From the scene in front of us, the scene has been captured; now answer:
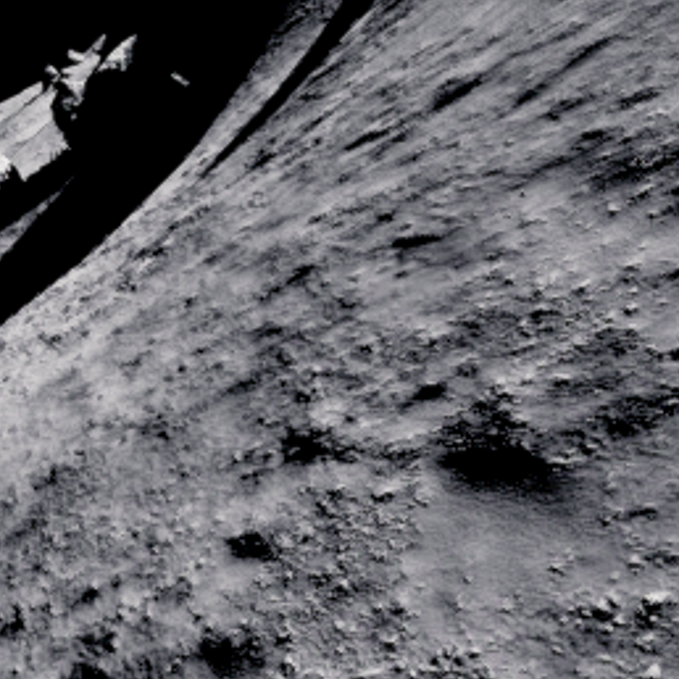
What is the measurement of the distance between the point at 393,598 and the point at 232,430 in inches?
155

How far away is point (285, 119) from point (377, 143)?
401 inches

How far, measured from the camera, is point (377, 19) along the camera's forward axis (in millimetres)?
24553

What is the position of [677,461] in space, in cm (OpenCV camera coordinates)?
(186, 72, 525)

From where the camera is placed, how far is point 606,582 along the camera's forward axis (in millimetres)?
4894

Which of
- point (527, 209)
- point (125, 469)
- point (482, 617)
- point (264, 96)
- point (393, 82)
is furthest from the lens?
point (264, 96)

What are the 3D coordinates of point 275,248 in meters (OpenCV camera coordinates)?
(-1.11, -1.40, 13.43)

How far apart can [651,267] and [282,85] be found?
2527 cm

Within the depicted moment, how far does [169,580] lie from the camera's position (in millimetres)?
7672

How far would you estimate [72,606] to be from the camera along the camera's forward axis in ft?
27.7

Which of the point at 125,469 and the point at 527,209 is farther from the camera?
the point at 125,469

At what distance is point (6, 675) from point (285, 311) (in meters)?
5.49

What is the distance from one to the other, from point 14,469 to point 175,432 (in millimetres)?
4762

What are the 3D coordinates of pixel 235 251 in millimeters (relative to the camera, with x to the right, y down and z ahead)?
(-1956, -1550, 15141)

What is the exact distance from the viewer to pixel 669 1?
994 centimetres

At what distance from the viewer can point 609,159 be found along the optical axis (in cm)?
836

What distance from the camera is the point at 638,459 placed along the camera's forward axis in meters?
5.43

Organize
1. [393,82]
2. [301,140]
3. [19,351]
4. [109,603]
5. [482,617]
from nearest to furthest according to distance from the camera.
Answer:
[482,617], [109,603], [393,82], [301,140], [19,351]

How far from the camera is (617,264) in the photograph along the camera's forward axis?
23.1 ft

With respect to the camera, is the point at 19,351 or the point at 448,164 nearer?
the point at 448,164

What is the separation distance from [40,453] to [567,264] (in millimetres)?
9089

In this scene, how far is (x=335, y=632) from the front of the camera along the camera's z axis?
5821mm

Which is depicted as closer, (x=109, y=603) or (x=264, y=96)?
(x=109, y=603)
